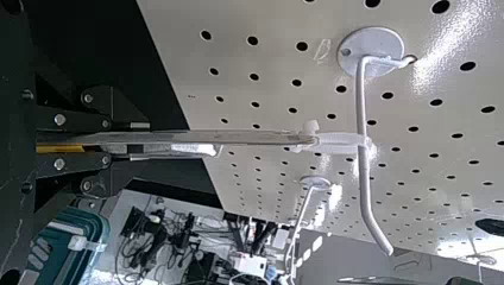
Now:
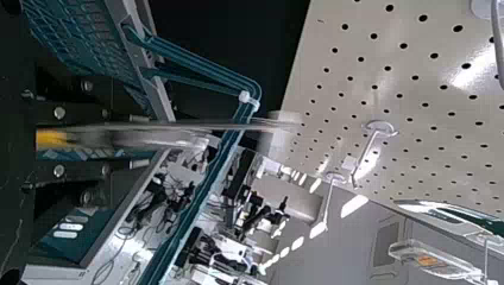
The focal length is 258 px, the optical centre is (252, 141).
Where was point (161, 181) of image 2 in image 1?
[159, 218]
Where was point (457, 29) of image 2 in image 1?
[340, 89]
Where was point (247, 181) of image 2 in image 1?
hidden
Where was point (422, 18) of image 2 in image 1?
[296, 83]
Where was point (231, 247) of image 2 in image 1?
[250, 263]
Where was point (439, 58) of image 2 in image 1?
[338, 118]
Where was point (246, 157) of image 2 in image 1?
hidden
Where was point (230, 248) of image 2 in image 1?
[249, 265]
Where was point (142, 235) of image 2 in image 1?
[152, 276]
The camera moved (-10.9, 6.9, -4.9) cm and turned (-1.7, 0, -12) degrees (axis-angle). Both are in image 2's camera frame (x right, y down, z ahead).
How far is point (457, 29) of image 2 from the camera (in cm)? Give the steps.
In image 1: (340, 89)
Lens distortion: small
Corrected for the turn = (340, 89) rotated by (1.7, 0, 12) degrees = (350, 101)
Disparity in x = 350 − 457 = -107 px
Pixels from centre = 350 − 252 = 98 px
Depth = (focal length × move right − pixels from centre × move ahead) / disparity = (258 × (-10.9) − 98 × (-4.9)) / (-107) = (-2812.2 − (-480.2)) / (-107) = -2332 / (-107) = 21.8 cm
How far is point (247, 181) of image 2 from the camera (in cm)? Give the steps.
In image 1: hidden, so can't triangulate
Depth ≈ 245.6 cm
